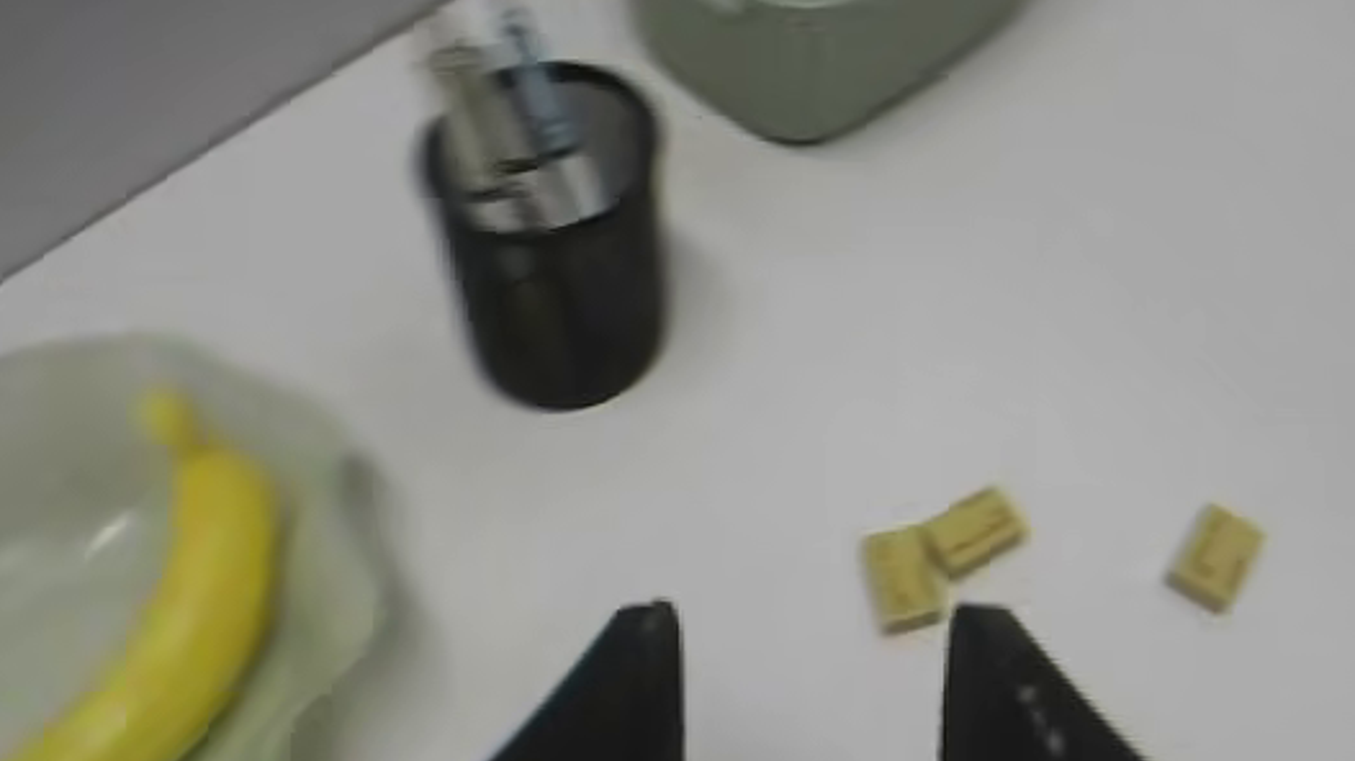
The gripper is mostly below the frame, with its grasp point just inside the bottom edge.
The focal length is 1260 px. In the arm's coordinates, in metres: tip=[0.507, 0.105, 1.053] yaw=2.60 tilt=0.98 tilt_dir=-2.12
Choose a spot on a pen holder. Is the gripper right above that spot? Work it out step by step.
Pen holder: pixel (564, 302)
Where the gripper would land: below the image
Error right in the image ≈ -0.075 m
Error up in the image ≈ 0.221 m
Image right, in the arm's axes = (cos(yaw), sin(yaw)) = (cos(2.60), sin(2.60)) = (-0.857, 0.516)
Image up, in the arm's axes = (-sin(yaw), cos(yaw)) = (-0.516, -0.857)
Move = error right × image right + error up × image up = -0.075 × (-0.857, 0.516) + 0.221 × (-0.516, -0.857) = (-0.050, -0.228) m
Goal = tip + move = (0.507, 0.105) + (-0.050, -0.228) = (0.457, -0.123) m
Length of the move = √((-0.050)² + (-0.228)²) = 0.233 m
Lined up (within 0.02 m)? 0.233 ≥ 0.02, so no
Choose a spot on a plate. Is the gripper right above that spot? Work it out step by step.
Plate: pixel (68, 492)
Where the gripper would land: below the image
Error right in the image ≈ -0.247 m
Error up in the image ≈ 0.171 m
Image right, in the arm's axes = (cos(yaw), sin(yaw)) = (cos(2.60), sin(2.60)) = (-0.857, 0.516)
Image up, in the arm's axes = (-sin(yaw), cos(yaw)) = (-0.516, -0.857)
Move = error right × image right + error up × image up = -0.247 × (-0.857, 0.516) + 0.171 × (-0.516, -0.857) = (0.123, -0.274) m
Goal = tip + move = (0.507, 0.105) + (0.123, -0.274) = (0.630, -0.169) m
Length of the move = √(0.123² + (-0.274)²) = 0.300 m
Lined up (within 0.02 m)? 0.300 ≥ 0.02, so no
